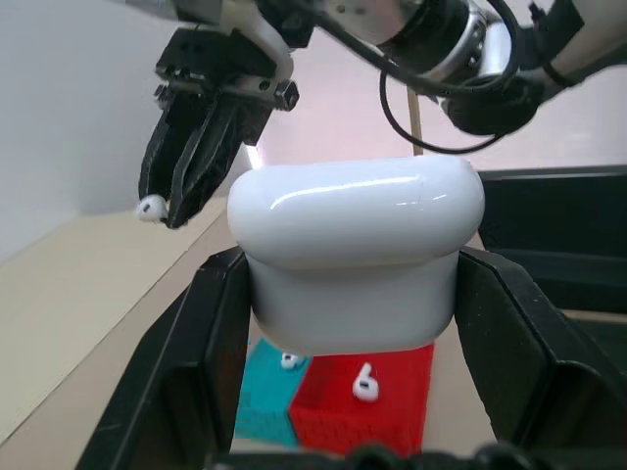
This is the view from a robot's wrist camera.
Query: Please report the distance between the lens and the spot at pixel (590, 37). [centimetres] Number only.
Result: 24.7
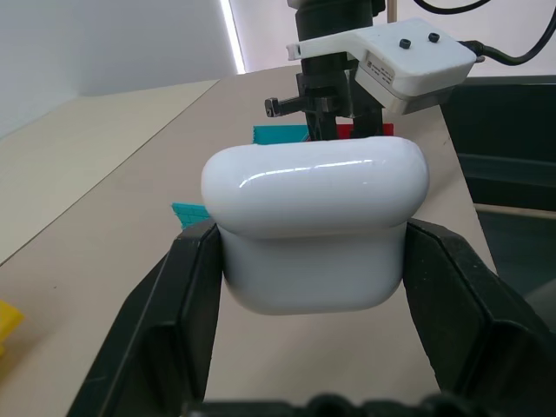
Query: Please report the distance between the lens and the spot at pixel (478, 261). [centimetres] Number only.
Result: 7.1
